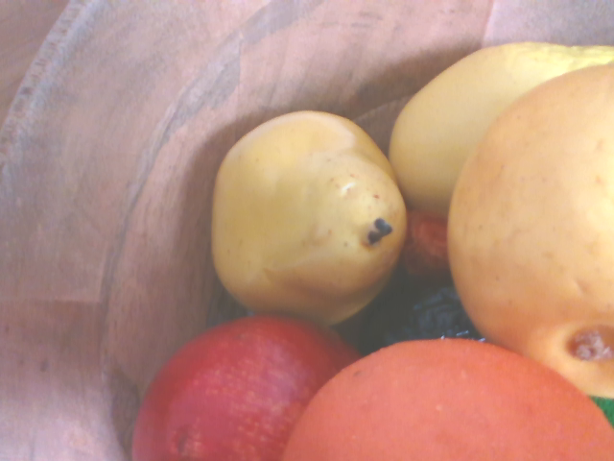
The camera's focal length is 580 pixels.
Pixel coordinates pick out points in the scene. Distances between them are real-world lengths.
What distance is there between the point at [80, 447] and the point at [24, 125]? 11 centimetres
How far back from the lens is the point at [461, 16]? 21 centimetres
Range to the point at [24, 125]? 16 centimetres
What's the range from the camera to the point at [411, 77]? 22 centimetres
I'm wondering how far the point at [47, 342] is from the point at [411, 77]. 16 centimetres
